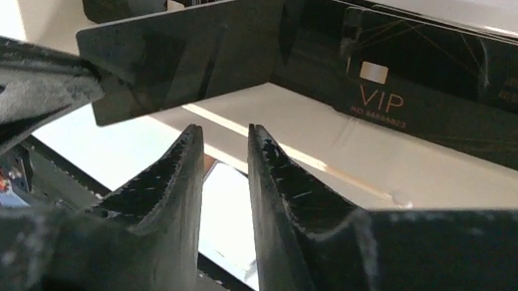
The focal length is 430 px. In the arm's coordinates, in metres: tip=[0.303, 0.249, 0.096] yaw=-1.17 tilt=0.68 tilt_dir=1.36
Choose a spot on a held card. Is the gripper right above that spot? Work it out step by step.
Held card: at (189, 56)
Going straight down, the gripper lands at: (308, 58)
Gap right in the picture ≈ -0.038 m
Gap up in the picture ≈ 0.007 m
Picture right, in the arm's axes = (cos(yaw), sin(yaw)) = (cos(-1.17), sin(-1.17)) = (0.390, -0.921)
Picture up, in the arm's axes = (-sin(yaw), cos(yaw)) = (0.921, 0.390)
Move = gap right * picture right + gap up * picture up = -0.038 * (0.390, -0.921) + 0.007 * (0.921, 0.390) = (-0.008, 0.038) m
Goal = tip + move = (0.303, 0.249) + (-0.008, 0.038) = (0.295, 0.287) m
Length of the move = sqrt((-0.008)^2 + 0.038^2) = 0.039 m
Lined up (within 0.02 m)? 0.039 >= 0.02, so no
